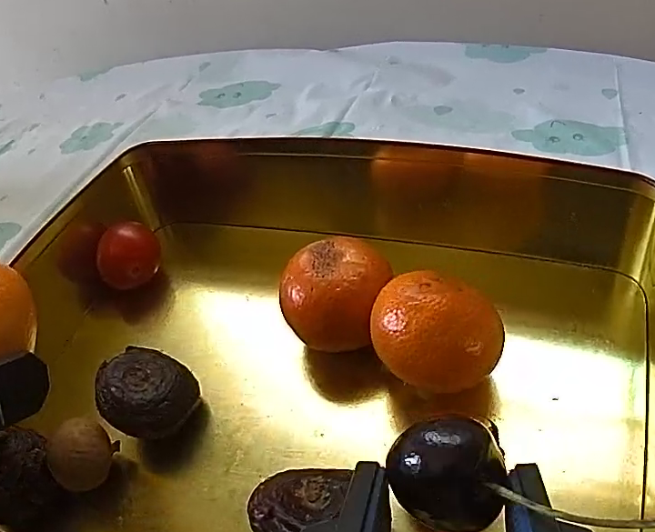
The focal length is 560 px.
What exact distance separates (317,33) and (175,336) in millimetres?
454

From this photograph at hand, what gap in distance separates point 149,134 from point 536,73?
27.7 centimetres

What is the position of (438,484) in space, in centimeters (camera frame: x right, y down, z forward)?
(2.1, 4.3, 10.4)

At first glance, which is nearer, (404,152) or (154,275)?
(404,152)

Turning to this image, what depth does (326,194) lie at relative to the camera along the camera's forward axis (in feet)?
0.804

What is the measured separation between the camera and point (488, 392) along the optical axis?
0.575ft

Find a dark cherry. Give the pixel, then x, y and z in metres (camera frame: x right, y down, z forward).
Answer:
[447, 471], at (0.023, 0.041, 0.104)

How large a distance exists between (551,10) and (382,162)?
0.366m

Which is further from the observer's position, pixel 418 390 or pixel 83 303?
pixel 83 303

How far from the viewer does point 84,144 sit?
1.343 ft

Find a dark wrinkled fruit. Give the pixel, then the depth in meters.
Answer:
(295,507), 0.132 meters

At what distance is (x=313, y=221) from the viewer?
0.256m

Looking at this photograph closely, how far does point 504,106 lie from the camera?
1.078 ft

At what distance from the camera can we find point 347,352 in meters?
0.200

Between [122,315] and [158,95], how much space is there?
0.271 metres

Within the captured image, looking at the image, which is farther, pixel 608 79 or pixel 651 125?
pixel 608 79

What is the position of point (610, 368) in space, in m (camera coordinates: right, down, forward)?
(0.096, 0.034, 0.172)

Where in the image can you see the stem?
[595, 520]

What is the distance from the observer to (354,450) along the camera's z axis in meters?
0.170

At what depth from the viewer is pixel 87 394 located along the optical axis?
0.210 meters
